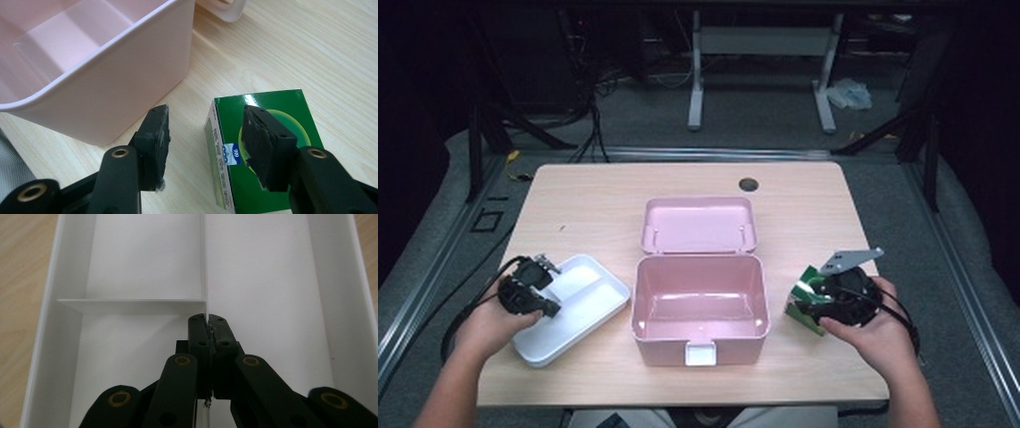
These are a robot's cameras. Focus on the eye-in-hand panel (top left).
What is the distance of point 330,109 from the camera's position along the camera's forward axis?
0.785 feet

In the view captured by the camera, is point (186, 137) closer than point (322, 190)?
No

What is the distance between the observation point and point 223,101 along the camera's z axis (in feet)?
0.506

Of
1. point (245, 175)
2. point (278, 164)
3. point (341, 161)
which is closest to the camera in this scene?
point (278, 164)

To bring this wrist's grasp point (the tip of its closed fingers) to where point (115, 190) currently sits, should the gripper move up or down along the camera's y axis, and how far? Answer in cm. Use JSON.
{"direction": "down", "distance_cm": 1.6}

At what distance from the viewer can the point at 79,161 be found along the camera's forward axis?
20.7cm

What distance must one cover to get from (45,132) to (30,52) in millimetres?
117

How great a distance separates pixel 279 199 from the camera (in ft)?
0.420

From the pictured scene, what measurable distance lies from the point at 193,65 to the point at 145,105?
0.290 ft

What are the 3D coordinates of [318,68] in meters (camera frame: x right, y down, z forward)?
(0.176, -0.052, 0.261)

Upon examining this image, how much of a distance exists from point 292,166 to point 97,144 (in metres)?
0.181

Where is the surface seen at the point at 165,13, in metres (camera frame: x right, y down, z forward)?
(-0.015, -0.061, 0.127)

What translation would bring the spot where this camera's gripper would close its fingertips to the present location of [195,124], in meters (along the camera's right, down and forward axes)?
(-0.001, 0.014, 0.114)

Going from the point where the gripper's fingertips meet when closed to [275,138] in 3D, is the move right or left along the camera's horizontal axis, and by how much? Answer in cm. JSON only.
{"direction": "right", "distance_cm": 2.3}

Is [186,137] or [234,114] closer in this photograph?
[234,114]

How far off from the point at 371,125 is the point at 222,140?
21.6cm

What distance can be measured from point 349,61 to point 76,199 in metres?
0.342

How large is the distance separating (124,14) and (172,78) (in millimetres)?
147

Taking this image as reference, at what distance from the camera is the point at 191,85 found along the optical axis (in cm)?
24.4

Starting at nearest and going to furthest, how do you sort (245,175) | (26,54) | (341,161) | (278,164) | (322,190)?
1. (322,190)
2. (278,164)
3. (245,175)
4. (341,161)
5. (26,54)

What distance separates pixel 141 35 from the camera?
0.125 metres

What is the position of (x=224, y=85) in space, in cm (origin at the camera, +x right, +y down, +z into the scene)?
(4.5, -2.6, 24.6)

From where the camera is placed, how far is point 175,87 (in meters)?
0.242

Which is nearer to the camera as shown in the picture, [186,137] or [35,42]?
[186,137]

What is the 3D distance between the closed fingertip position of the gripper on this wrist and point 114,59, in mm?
66

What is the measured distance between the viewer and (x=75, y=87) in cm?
11.2

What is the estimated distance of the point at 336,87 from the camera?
0.823 feet
